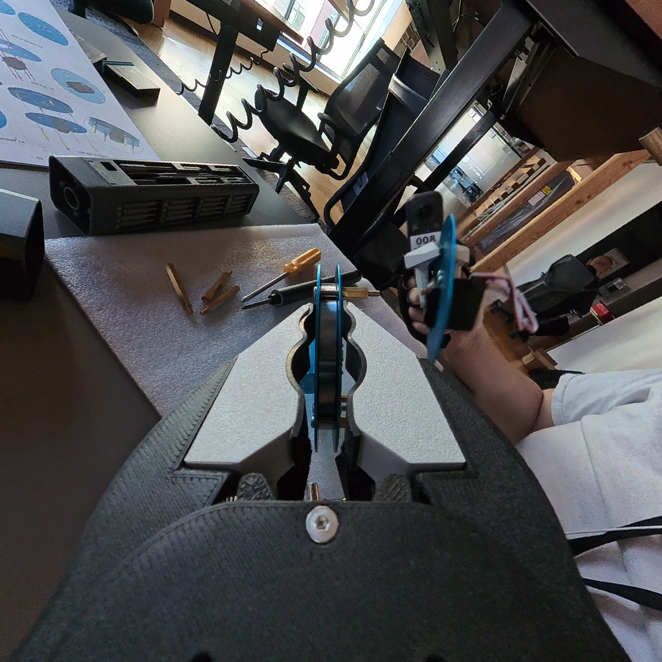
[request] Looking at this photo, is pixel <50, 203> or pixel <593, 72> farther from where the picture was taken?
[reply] pixel <593, 72>
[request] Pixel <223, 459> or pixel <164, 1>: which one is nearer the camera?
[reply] pixel <223, 459>
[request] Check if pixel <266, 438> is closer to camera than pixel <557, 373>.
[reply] yes
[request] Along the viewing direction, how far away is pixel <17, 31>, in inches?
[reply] 10.3 inches
